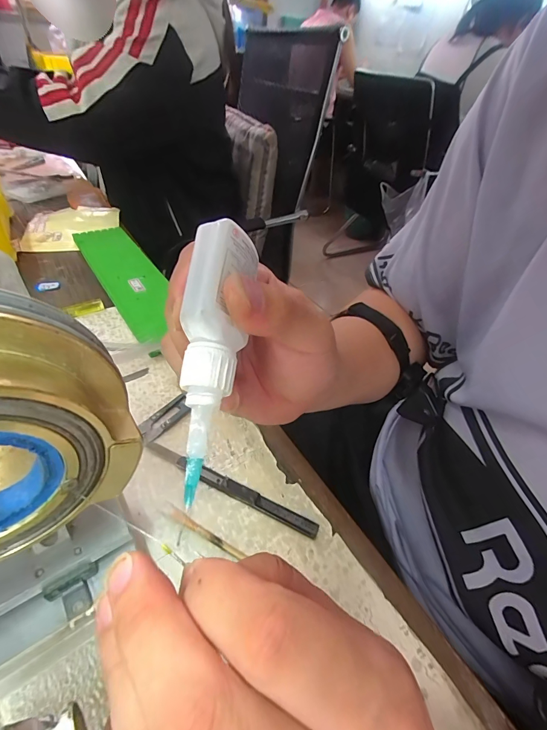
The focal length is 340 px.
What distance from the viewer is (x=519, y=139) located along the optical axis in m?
0.21

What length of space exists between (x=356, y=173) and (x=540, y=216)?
172.5 cm

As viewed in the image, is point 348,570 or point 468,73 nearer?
point 348,570

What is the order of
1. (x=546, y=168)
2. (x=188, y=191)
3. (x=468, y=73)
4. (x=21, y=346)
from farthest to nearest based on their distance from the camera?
(x=468, y=73) → (x=188, y=191) → (x=546, y=168) → (x=21, y=346)

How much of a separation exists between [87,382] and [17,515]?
61 mm

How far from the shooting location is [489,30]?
49.35 inches

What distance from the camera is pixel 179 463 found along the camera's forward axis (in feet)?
0.95

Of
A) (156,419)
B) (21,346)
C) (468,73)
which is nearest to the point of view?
(21,346)

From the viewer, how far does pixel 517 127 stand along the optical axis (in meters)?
0.21

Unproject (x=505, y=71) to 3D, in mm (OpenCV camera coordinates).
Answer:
(151, -191, 223)

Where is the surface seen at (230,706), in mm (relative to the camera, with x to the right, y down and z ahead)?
(-10, 78, 78)

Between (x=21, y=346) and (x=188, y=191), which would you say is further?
(x=188, y=191)

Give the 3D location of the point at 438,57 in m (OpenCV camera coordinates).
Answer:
(0.641, -1.191, 1.330)

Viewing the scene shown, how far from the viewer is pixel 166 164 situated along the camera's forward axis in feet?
2.37

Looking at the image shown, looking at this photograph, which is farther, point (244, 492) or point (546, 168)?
point (244, 492)

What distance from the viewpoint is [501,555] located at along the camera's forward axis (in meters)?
0.24

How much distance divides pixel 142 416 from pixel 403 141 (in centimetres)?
160.3

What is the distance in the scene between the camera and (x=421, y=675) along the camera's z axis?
0.20m

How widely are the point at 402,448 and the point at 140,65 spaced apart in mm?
677

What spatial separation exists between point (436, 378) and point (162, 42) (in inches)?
26.25

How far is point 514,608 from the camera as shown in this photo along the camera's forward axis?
0.22 meters

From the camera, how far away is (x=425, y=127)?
133.8 centimetres

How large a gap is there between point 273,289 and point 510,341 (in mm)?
183
